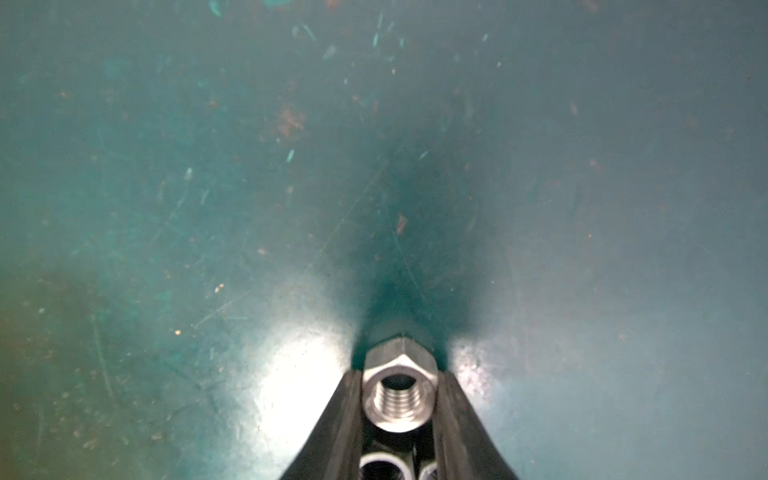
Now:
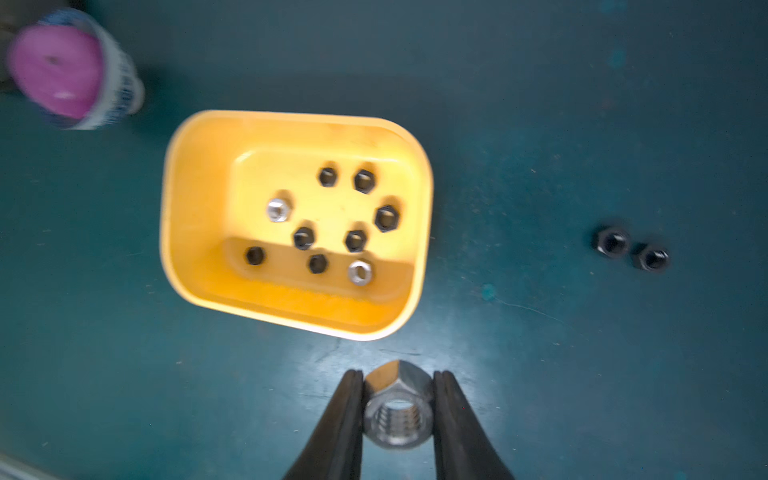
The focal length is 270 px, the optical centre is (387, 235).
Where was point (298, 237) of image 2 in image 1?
out of view
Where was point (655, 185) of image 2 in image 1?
[451, 296]
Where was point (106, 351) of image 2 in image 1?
out of view
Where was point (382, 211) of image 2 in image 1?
out of view
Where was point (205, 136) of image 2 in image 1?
out of view
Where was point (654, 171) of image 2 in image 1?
[444, 264]
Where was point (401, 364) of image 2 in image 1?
moved
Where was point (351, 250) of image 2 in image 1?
out of view
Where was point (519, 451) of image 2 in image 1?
out of view
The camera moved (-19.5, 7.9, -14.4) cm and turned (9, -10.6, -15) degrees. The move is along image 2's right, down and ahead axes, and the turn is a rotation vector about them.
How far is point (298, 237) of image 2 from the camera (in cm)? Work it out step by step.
Same point in image 1: out of view, so can't triangulate
Depth ≈ 28.5 cm
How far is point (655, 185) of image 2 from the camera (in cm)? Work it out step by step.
Same point in image 1: (451, 296)
Lens distortion: small
With the camera's turn undone = (451, 296) rotated by (-9, 10.6, 15) degrees = (485, 371)
Parallax in y = 371 - 185 = 186 px
Pixels from centre = 371 - 235 = 136 px
Depth = (focal length × move down - pixels from centre × move ahead) / parallax = (270 × 7.9 - 136 × (-14.4)) / 186 = (2133 - (-1958.4)) / 186 = 4091.4 / 186 = 22.0 cm
